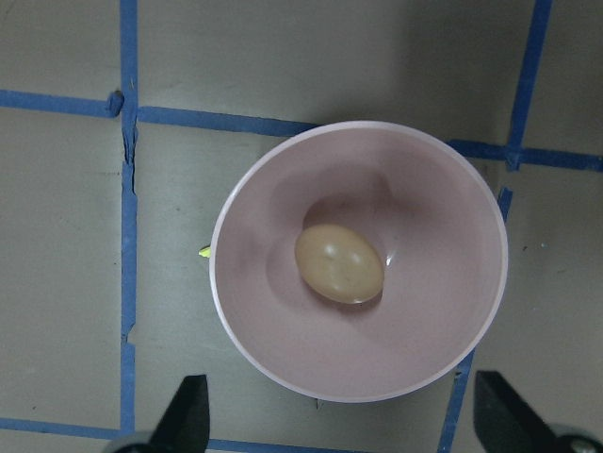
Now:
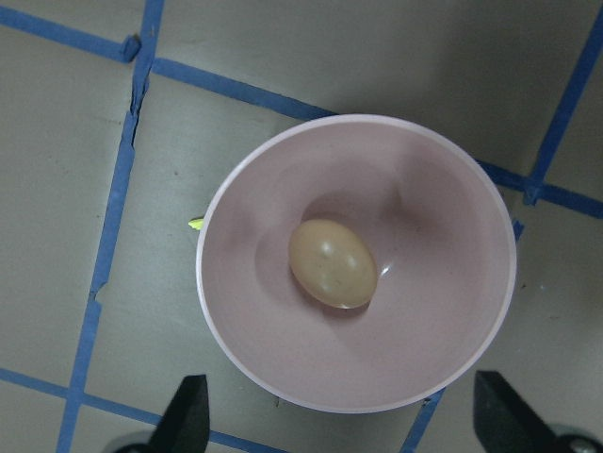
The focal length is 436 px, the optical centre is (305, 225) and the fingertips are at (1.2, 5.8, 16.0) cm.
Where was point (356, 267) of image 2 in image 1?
[361, 262]
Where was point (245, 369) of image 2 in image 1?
[276, 378]
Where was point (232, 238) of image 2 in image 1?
[240, 258]
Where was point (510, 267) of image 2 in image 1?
[500, 234]
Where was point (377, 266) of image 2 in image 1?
[381, 257]
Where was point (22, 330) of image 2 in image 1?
[66, 384]
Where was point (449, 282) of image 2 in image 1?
[451, 259]
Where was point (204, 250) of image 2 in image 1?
[217, 275]
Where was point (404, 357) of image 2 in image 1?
[423, 337]
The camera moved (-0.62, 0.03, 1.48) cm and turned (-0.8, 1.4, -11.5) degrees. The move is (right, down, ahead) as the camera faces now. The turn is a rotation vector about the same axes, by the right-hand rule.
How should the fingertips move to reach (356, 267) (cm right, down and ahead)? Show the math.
In image 1: (361, 262)
Lens distortion: small
Without the rotation = (361, 262) rotated by (0.8, -1.4, 11.5) degrees = (342, 265)
Shift in x = 342 - 356 = -14 px
Pixels from centre = 342 - 305 = 37 px
Depth = (focal length * move right - pixels from centre * move ahead) / shift = (436 * (-0.62) - 37 * 1.48) / (-14) = (-270.32 - 54.76) / (-14) = -325.08 / (-14) = 23.2 cm
Right of the camera = (x - centre x) * depth / focal length = (356 - 305) * 23.2 / 436 = 2.7 cm
Down from the camera = (y - centre y) * depth / focal length = (267 - 225) * 23.2 / 436 = 2.2 cm
From the fingertips = (right, down, depth) - fingertips = (2.7, 2.2, 23.2) - (1.2, 5.8, 16.0) = (1.5, -3.6, 7.2) cm
Between the fingers? no
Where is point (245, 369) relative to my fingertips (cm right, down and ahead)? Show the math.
In image 1: (276, 378)
Lens distortion: small
Without the rotation = (276, 378) rotated by (0.8, -1.4, 11.5) degrees = (236, 362)
Shift in x = 236 - 245 = -9 px, too small to triangulate
Depth by eye ≈ 21.0 cm
Right of the camera = (x - centre x) * depth / focal length = (245 - 305) * 21.0 / 436 = -2.9 cm
Down from the camera = (y - centre y) * depth / focal length = (369 - 225) * 21.0 / 436 = 6.9 cm
From the fingertips = (right, down, depth) - fingertips = (-2.9, 6.9, 21.0) - (1.2, 5.8, 16.0) = (-4.1, 1.1, 5.0) cm
Between the fingers? no
